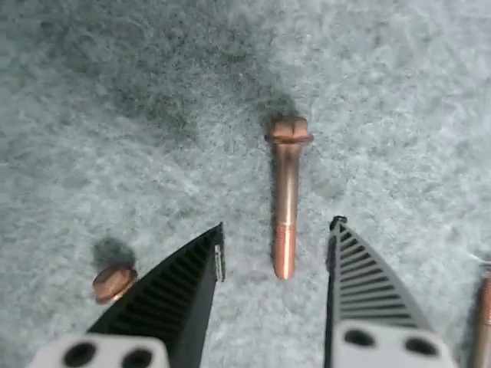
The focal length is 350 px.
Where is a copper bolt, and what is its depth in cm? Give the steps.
Location: (285, 198)
Opposite edges: (288, 118), (295, 255)
Size in pixels = √((295 − 288)² + (255 − 118)²) = 137 px
Actual size ≈ 6.2 cm
Depth = focal length × actual size / size in pixels = 350 × 6.2 / 137 = 15.8 cm
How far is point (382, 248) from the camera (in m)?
0.17
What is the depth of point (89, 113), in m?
0.14
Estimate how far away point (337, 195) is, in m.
0.16
